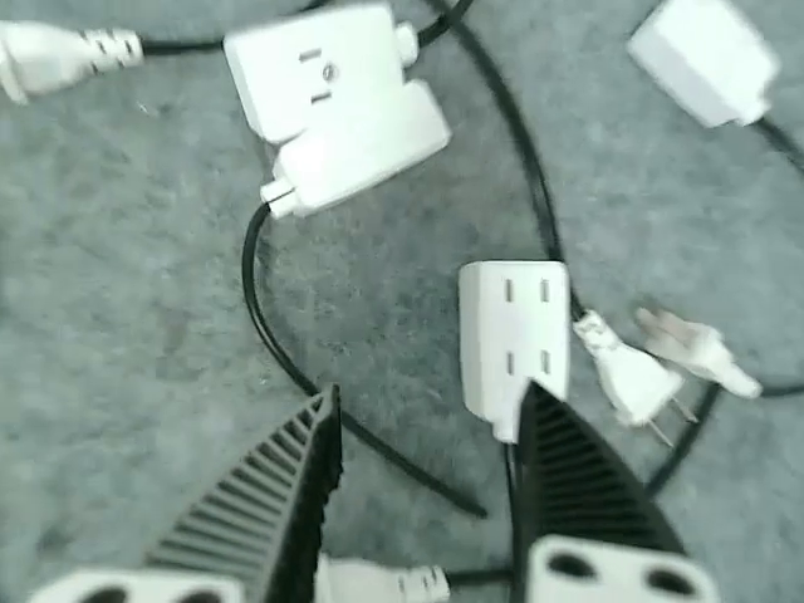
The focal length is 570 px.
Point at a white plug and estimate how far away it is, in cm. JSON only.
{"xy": [694, 346], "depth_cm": 19.3}
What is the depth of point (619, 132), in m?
0.216
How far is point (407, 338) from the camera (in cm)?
18.6
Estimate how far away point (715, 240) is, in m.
0.220
